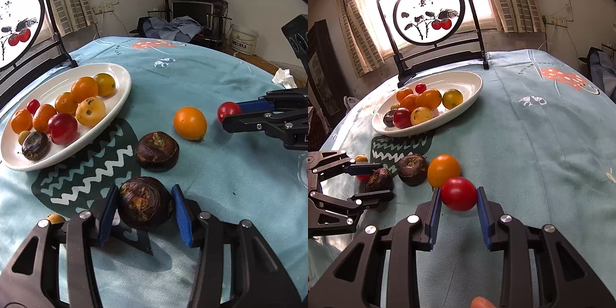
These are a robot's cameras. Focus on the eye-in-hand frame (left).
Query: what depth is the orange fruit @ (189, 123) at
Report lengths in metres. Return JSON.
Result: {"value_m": 0.144}
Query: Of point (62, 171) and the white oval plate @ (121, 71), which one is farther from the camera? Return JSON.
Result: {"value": "white oval plate @ (121, 71)"}
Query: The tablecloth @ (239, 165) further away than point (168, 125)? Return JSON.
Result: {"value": false}
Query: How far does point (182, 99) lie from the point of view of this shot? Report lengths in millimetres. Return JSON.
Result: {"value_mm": 203}
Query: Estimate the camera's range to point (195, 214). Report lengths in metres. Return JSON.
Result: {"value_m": 0.082}
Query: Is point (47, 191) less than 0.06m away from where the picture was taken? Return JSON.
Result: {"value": false}
